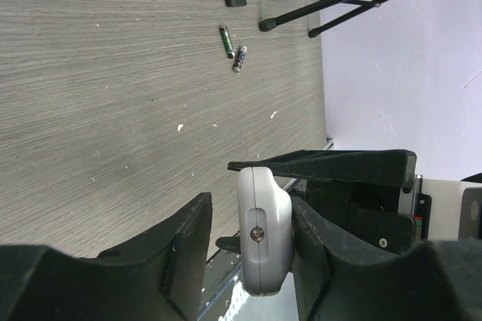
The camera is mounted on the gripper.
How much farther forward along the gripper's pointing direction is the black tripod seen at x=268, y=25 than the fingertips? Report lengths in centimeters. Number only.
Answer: 38.6
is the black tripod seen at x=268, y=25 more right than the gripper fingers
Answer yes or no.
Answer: Yes
